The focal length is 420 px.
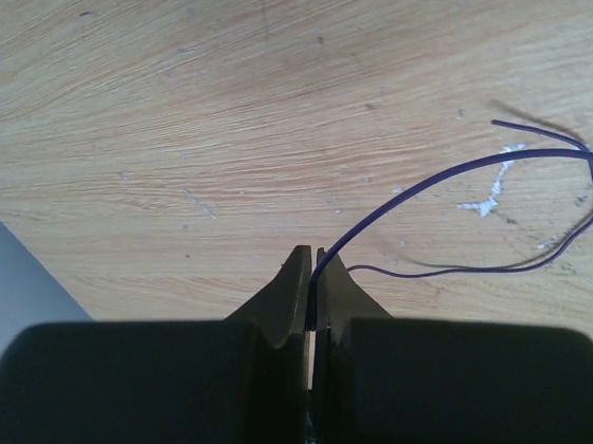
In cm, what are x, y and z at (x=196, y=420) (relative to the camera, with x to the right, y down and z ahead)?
(-0.7, 1.4, 3.0)

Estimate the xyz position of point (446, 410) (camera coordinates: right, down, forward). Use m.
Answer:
(0.011, 0.014, 0.030)

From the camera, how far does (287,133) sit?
198mm

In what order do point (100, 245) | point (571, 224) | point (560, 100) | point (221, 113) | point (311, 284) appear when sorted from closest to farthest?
1. point (311, 284)
2. point (560, 100)
3. point (571, 224)
4. point (221, 113)
5. point (100, 245)

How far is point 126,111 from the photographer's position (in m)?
0.228

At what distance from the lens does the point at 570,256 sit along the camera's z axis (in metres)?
0.184

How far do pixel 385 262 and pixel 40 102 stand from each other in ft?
0.733

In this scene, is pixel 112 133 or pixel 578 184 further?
pixel 112 133

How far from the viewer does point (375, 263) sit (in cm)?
23.3

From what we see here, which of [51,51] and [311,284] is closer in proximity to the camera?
[311,284]

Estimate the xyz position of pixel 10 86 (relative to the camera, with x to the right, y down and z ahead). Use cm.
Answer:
(-17.1, -8.1, 24.9)

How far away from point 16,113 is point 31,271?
0.230m

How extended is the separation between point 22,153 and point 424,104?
271 mm

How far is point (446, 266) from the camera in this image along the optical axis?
0.707ft

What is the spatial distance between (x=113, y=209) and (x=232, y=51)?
0.538 ft

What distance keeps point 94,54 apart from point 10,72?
0.231 ft

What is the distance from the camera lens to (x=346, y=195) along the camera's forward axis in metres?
0.209

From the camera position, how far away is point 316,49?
0.545ft

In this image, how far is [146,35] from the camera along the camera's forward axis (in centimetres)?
19.1

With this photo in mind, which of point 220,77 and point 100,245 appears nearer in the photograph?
point 220,77

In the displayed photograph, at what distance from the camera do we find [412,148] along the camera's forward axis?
0.587 feet

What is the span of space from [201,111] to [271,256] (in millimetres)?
100

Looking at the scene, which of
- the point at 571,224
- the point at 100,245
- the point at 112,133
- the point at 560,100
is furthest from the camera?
the point at 100,245
